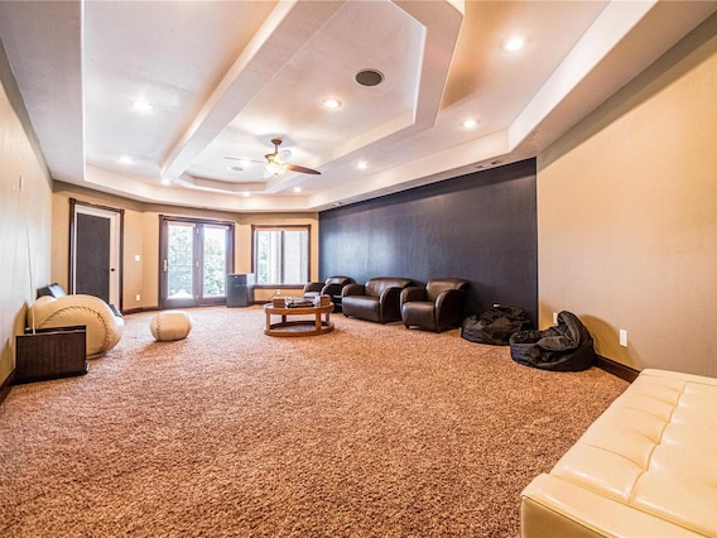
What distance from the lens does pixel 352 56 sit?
2.77 metres

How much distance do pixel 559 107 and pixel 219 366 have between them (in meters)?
4.04

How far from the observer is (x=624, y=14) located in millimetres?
2055

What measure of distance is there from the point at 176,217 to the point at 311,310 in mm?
5137

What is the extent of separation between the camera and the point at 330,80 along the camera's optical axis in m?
3.16

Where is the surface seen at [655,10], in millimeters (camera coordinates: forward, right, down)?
(1860, 1760, -1524)

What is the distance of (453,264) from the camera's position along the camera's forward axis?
5.42 metres

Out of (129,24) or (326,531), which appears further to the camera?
(129,24)

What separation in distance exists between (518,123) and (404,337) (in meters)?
3.01

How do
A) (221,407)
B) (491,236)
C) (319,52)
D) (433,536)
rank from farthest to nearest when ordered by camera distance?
1. (491,236)
2. (319,52)
3. (221,407)
4. (433,536)

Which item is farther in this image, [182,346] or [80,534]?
[182,346]

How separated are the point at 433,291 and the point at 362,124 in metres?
2.77

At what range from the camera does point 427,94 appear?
310cm

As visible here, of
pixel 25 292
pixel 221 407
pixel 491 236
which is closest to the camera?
pixel 221 407

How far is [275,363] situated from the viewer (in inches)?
130

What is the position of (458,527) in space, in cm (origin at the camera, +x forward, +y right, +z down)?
(118, 37, 94)

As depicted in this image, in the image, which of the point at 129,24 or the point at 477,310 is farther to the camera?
the point at 477,310

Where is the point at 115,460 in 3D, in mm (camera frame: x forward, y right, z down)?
(1664, -1181, 936)

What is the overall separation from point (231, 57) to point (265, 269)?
6426mm

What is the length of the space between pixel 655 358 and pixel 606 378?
1.45 ft

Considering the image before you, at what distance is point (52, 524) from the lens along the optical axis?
1256 mm

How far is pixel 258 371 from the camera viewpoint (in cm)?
302

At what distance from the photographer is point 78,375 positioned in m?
2.97
